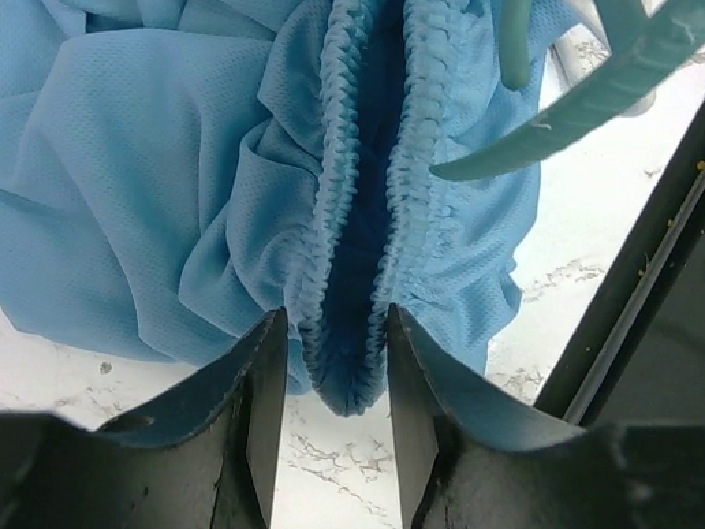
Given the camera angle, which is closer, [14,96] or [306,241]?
[306,241]

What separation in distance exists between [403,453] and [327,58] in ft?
0.341

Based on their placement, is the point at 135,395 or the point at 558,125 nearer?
the point at 558,125

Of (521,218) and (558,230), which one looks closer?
(521,218)

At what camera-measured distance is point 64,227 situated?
0.195m

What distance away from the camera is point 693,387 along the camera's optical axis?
25.5cm

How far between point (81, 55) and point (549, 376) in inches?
9.21

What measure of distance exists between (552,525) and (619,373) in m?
0.243

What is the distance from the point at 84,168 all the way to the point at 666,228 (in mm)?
244

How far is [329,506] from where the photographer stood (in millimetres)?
256

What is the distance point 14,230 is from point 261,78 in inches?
4.32

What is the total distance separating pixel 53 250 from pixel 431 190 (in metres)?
0.142

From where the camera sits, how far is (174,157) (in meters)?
0.187

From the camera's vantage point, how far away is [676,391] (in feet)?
0.837

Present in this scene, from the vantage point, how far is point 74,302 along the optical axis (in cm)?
20.1

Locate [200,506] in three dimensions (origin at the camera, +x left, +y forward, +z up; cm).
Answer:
(1.7, 6.1, -2.7)

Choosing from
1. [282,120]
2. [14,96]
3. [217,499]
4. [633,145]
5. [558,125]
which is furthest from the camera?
[633,145]

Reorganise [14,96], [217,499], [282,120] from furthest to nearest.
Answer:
1. [14,96]
2. [282,120]
3. [217,499]

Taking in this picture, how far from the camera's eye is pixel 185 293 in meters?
0.186

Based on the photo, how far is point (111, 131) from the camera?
0.587 ft

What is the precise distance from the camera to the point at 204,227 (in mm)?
193

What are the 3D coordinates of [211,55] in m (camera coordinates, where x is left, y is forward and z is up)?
(0.046, 0.171, 0.068)

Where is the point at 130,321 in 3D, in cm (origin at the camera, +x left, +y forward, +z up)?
(8.5, 20.4, -2.2)
